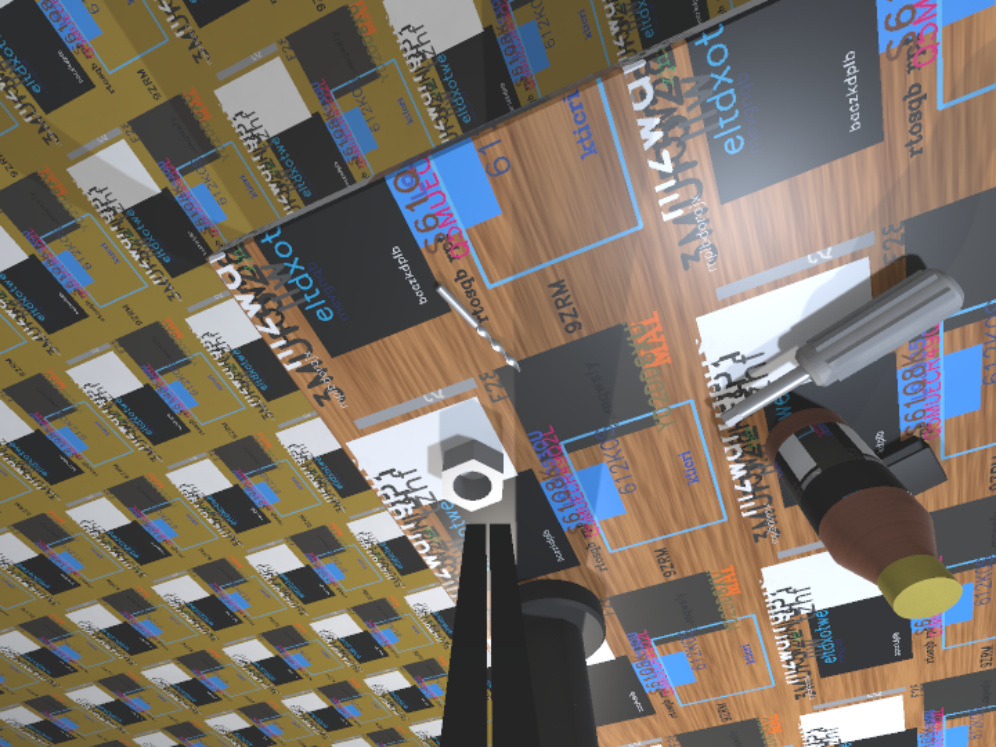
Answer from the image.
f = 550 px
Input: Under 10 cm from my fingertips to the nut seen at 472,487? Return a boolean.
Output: False
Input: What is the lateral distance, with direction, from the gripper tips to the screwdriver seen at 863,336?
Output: Right by 20.0 cm
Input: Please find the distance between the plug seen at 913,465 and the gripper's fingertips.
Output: Approximately 35.7 cm
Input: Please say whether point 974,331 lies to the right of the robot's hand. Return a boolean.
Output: True
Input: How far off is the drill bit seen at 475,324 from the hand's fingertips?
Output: Approximately 19.3 cm
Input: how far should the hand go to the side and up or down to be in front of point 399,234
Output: Left by 4.5 cm and up by 1.2 cm
